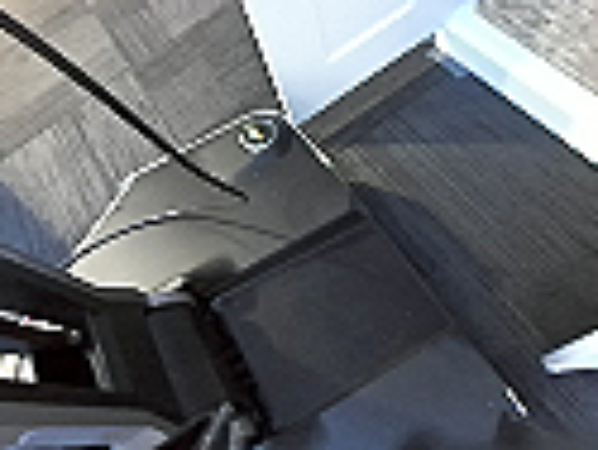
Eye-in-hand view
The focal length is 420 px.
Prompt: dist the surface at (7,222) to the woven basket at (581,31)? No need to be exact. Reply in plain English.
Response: The woven basket at (581,31) lies at a distance from the surface at (7,222) of about 127 cm.

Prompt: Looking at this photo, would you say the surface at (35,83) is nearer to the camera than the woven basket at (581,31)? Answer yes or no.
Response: no

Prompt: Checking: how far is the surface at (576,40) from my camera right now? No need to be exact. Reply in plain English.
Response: Measured from the camera, the surface at (576,40) is 67 cm away.

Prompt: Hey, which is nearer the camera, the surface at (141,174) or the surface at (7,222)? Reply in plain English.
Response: When the surface at (141,174) and the surface at (7,222) are compared by distance to the camera, the closer is the surface at (141,174).

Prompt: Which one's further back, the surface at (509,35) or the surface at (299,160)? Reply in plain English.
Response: When the surface at (509,35) and the surface at (299,160) are compared by camera distance, the farther is the surface at (509,35).

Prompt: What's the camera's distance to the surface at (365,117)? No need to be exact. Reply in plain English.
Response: As far as I can tell, the surface at (365,117) is 91 cm from the camera.

